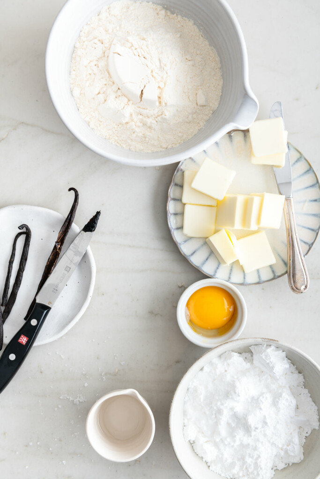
In real life, the stainless steel blade at (286, 168) is about 9.0 centimeters long.
The real-world width of the butter cube at (213, 179) is close to 3.1 centimeters.
To fit around the white ceramic dish at (121, 425), the fingers should spread 6.2 centimeters.
The real width of the small white ramekin is roughly 6.4 centimeters.
